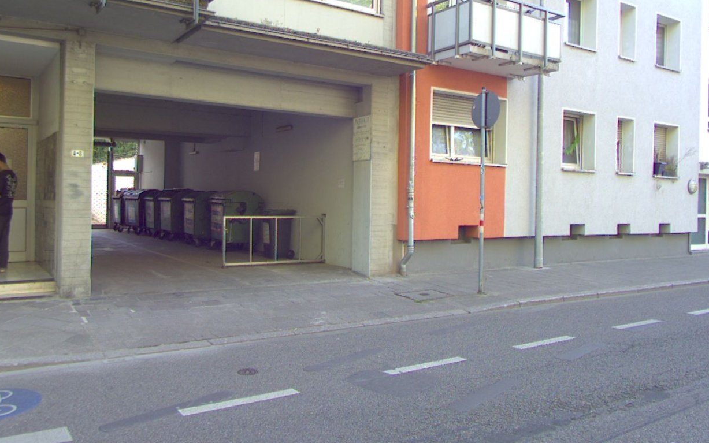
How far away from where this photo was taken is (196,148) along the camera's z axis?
57.0ft

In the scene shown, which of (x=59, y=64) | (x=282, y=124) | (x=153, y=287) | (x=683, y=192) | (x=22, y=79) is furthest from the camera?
(x=683, y=192)

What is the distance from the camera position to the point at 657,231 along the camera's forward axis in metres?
16.5

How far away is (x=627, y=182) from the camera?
15153 millimetres

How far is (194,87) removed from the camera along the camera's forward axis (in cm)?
881

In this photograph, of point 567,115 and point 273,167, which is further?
point 567,115

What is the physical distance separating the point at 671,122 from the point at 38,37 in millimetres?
15778

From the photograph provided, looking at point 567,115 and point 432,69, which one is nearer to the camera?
point 432,69

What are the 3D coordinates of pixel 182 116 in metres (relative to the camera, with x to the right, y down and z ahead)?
(-4.20, -2.46, 13.39)

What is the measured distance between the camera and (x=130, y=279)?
8.28m

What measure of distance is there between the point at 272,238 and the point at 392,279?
3503 mm

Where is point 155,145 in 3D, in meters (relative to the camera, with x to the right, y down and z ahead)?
(-6.97, -2.53, 19.12)

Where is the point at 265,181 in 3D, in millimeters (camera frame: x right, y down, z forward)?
(-2200, -935, 13807)

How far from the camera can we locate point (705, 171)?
18.7 meters

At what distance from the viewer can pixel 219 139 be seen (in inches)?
597

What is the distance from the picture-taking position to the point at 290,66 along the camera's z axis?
30.5 feet

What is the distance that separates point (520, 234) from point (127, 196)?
12143 millimetres

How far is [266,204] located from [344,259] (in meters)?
2.64

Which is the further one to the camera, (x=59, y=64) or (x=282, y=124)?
(x=282, y=124)

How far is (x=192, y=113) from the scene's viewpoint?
533 inches

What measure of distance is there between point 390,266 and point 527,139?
443 centimetres

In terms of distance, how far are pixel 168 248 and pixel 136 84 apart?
211 inches

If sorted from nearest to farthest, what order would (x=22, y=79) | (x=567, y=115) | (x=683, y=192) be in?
(x=22, y=79)
(x=567, y=115)
(x=683, y=192)
